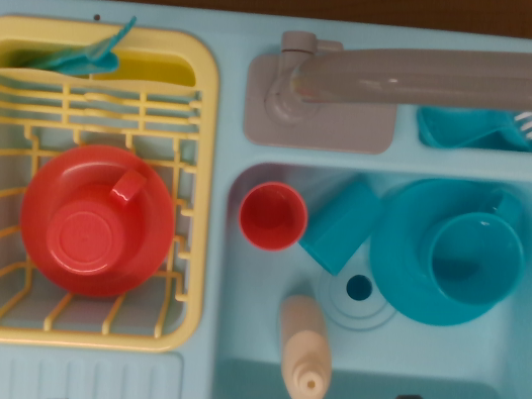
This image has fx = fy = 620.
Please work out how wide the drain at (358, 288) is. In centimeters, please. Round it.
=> about 2 cm
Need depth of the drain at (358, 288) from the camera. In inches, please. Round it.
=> about 17 in
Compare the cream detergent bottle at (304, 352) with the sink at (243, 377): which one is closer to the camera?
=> the cream detergent bottle
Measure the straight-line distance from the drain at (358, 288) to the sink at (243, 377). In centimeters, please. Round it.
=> about 10 cm
